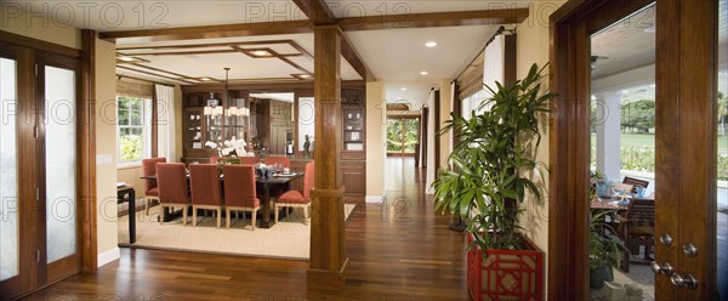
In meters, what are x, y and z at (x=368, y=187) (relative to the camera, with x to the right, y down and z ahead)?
(0.08, 0.73, 6.81)

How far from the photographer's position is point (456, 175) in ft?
8.01

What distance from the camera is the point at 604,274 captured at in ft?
6.74

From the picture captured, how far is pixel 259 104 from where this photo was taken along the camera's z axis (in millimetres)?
9172

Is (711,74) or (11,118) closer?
(711,74)

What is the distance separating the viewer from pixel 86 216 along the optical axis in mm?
3289

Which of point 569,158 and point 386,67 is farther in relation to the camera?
point 386,67

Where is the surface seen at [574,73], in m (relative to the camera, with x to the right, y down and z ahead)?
(1.33, -0.49, 2.16)

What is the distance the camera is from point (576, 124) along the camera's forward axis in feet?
7.06

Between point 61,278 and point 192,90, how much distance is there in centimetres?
502

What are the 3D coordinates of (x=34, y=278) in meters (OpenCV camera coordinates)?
(-2.74, 1.07, 2.86)

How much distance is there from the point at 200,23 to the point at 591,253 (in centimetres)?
359

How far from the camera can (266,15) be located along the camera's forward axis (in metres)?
2.95

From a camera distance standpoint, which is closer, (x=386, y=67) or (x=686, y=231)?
(x=686, y=231)

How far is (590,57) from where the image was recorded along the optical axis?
2059 millimetres

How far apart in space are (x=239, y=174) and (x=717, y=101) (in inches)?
171

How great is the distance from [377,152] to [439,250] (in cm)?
310

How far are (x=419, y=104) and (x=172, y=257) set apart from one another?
33.4 feet

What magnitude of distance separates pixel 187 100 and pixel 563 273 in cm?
758

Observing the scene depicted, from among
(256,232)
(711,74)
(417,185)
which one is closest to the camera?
(711,74)

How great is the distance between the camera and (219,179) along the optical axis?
15.1 feet

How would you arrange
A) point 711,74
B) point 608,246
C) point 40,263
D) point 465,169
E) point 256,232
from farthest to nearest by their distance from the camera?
point 256,232
point 40,263
point 465,169
point 608,246
point 711,74

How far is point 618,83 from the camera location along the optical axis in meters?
1.82
